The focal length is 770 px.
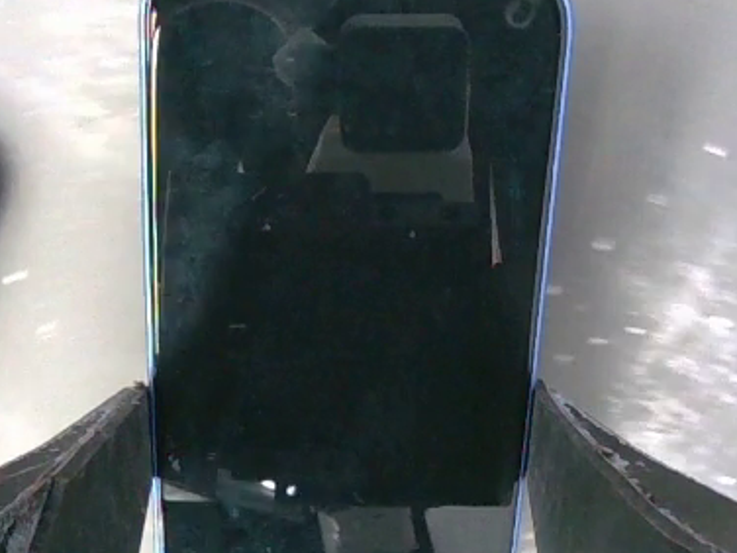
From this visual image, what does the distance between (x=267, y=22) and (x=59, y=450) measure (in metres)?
0.075

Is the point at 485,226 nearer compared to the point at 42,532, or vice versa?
the point at 42,532

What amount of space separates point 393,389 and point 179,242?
0.047 metres

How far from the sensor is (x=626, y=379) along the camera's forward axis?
178 millimetres

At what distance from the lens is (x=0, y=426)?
212 mm

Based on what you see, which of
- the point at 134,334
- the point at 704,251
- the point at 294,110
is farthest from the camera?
the point at 134,334

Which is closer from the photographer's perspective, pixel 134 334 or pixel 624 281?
pixel 624 281

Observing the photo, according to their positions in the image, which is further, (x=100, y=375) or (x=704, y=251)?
(x=100, y=375)

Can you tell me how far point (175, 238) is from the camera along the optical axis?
137 millimetres

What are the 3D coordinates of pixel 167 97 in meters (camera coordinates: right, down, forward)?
(-0.034, -0.030, 0.131)

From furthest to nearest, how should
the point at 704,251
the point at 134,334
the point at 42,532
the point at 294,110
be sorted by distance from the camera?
the point at 134,334 > the point at 704,251 > the point at 294,110 > the point at 42,532

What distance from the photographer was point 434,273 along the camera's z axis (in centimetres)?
13.7

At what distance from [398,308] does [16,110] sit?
0.120m

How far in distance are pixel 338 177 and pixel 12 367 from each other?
125mm

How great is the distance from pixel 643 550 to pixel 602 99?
0.108 metres

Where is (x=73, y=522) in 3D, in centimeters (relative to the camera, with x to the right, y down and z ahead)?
(-3.9, 3.2, 9.9)

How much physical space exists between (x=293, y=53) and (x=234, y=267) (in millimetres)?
38

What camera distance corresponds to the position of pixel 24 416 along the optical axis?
210 millimetres

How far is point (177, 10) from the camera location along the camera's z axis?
0.128 m

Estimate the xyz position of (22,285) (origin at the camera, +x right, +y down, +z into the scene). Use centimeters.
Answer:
(-9.2, 0.2, 20.3)

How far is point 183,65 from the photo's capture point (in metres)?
0.130

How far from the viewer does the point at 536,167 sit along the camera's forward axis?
134mm

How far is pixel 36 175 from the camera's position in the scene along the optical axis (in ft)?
0.646
